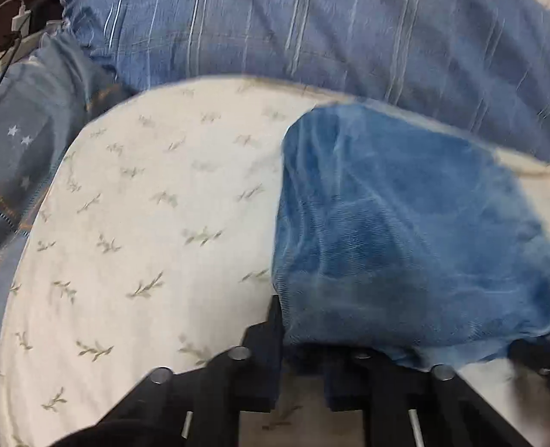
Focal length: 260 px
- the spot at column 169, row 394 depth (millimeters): 62
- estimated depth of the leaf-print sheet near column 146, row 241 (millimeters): 205
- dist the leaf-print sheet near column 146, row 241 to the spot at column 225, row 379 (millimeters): 170
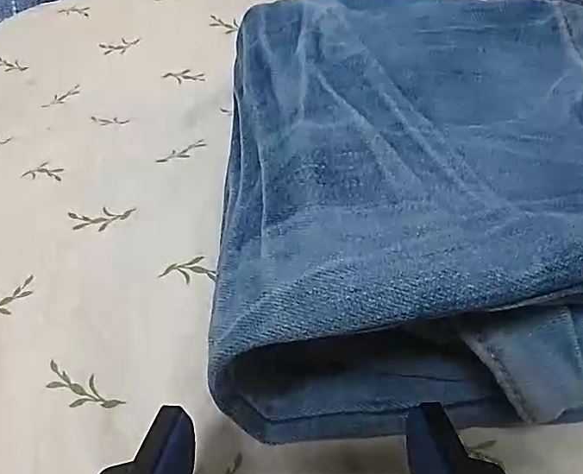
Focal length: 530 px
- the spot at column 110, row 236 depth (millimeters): 238
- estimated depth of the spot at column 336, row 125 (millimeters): 179
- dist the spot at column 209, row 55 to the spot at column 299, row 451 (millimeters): 268
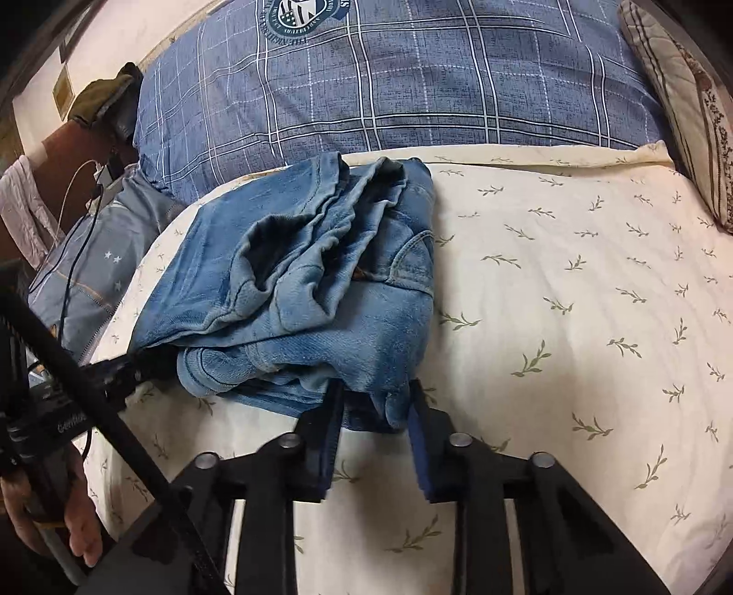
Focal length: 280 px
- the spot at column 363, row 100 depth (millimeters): 270
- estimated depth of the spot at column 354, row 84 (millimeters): 261
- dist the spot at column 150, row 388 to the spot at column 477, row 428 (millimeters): 231
